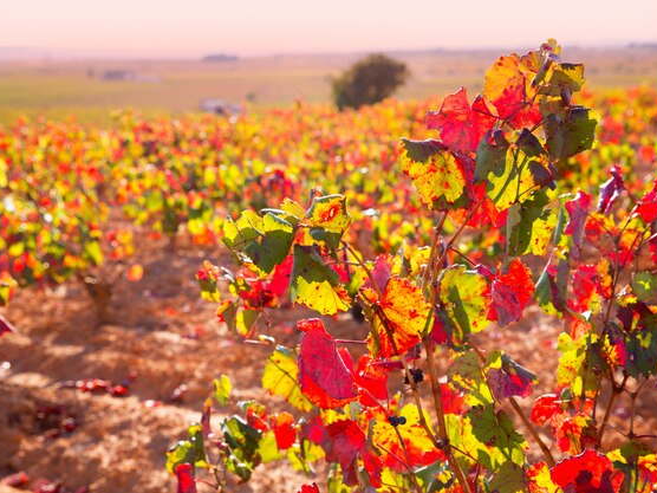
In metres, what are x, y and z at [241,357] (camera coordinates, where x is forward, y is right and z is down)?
(4.83, -0.64, 0.82)

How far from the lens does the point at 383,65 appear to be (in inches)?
1242

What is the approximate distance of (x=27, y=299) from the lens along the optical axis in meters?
6.24

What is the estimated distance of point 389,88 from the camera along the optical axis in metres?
31.9

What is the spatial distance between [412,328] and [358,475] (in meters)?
0.43

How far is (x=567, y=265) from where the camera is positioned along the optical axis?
1498 mm

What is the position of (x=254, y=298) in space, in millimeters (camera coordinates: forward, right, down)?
(1590, -181, 127)

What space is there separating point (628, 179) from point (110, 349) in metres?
5.88

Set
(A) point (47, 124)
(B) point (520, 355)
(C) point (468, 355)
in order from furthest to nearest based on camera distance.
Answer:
(A) point (47, 124), (B) point (520, 355), (C) point (468, 355)

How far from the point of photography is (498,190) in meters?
1.06

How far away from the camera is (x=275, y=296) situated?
1573mm

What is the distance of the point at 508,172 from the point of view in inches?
41.4

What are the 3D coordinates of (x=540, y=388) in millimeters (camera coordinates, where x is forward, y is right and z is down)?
(4282, 1390, 929)

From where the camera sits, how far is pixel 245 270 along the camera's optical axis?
66.2 inches

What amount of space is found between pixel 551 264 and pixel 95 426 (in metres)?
3.23

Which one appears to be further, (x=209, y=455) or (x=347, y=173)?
(x=347, y=173)

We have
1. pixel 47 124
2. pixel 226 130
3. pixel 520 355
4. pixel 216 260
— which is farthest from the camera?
pixel 47 124

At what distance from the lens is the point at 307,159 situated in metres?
9.25

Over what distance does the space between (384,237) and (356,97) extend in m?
27.6

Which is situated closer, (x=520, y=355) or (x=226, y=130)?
(x=520, y=355)

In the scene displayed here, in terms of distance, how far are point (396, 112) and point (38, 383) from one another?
46.9 feet

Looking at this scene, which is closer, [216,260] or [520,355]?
[520,355]

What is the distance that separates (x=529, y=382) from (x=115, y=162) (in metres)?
9.47
